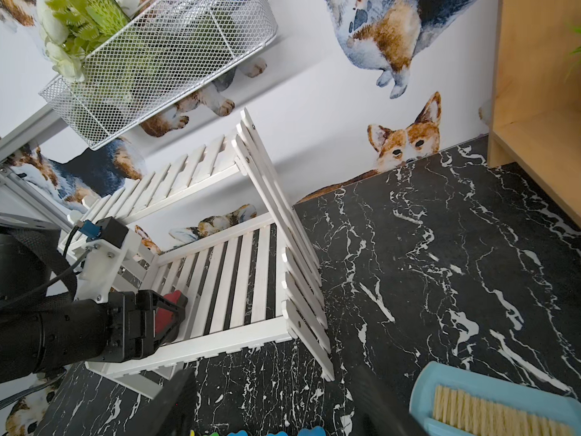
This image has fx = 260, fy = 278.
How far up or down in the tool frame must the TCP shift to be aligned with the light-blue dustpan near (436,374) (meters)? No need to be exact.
0.19 meters down.
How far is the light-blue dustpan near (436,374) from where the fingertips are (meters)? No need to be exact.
0.30 meters.
